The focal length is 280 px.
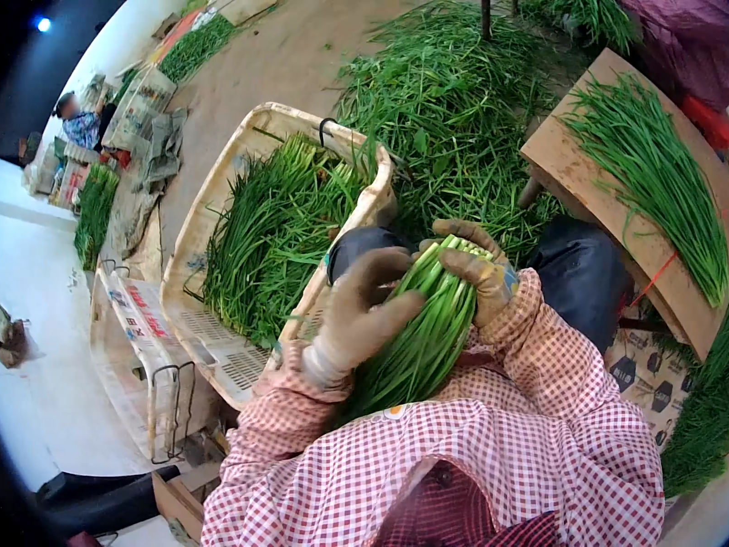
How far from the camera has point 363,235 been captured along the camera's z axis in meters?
0.445

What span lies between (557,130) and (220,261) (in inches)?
36.72

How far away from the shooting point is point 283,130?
702 mm

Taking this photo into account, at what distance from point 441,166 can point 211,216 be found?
66.8 cm

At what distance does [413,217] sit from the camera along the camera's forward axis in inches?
30.95

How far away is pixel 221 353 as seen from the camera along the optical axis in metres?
0.709

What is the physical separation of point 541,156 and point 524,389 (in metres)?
0.361

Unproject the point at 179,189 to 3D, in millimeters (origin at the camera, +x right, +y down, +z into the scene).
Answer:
(-1044, -451, 1255)

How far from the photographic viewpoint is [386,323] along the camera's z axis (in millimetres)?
243

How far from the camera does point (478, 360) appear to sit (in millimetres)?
338

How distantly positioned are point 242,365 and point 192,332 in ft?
0.589

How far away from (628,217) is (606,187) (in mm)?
66

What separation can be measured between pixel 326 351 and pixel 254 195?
616mm

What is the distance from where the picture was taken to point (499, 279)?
247 millimetres

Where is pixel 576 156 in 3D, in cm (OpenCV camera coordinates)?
(35.1, -19.8, 33.9)

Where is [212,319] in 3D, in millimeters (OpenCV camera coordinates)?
(-518, 155, 837)

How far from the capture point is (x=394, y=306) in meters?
0.241

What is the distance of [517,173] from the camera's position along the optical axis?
69.6 cm
